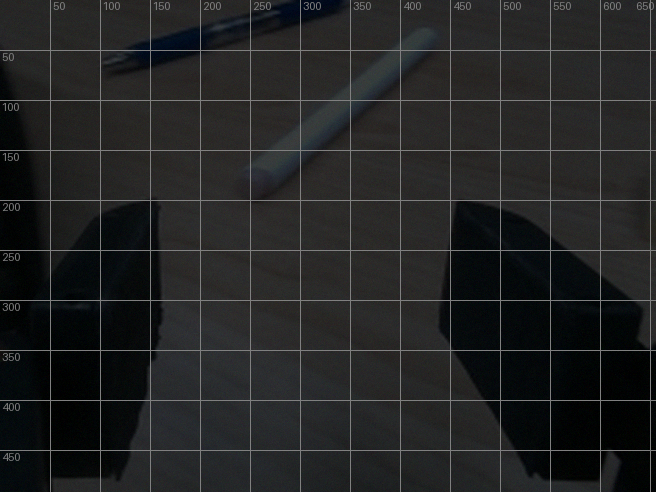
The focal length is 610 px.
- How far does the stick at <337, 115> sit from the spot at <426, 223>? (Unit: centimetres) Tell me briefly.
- Close to 6.0 centimeters.
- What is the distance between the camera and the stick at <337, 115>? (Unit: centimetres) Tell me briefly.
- Close to 24.3 centimeters.
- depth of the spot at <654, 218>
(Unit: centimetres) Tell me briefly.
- Around 21.4 centimeters.
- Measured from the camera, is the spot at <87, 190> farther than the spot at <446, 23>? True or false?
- False
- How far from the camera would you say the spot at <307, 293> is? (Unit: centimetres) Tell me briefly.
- Estimated at 18.9 centimeters.
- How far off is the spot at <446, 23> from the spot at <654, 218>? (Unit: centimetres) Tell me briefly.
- Best guess: 16.7 centimeters.
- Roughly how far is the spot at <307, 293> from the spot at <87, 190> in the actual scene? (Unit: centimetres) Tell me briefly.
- Best guess: 9.3 centimeters.
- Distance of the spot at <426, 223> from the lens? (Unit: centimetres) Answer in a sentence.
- It's 21.6 centimeters away.
